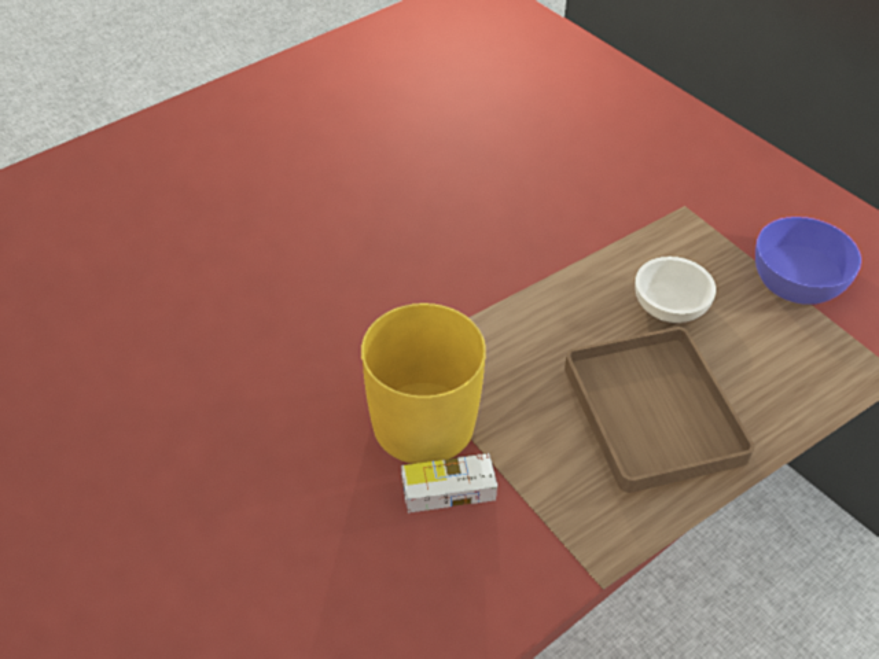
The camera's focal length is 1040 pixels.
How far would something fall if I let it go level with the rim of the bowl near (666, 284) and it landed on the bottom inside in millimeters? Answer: 23 mm
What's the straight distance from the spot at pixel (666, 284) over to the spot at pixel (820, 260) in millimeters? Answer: 182 mm
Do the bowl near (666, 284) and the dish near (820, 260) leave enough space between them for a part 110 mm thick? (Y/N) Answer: N
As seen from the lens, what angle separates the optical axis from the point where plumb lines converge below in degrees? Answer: 42 degrees
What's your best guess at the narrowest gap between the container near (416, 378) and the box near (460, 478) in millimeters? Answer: 10 mm
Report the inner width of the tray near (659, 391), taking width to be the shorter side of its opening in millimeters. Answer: 124 mm
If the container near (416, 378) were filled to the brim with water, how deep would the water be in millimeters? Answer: 106 mm
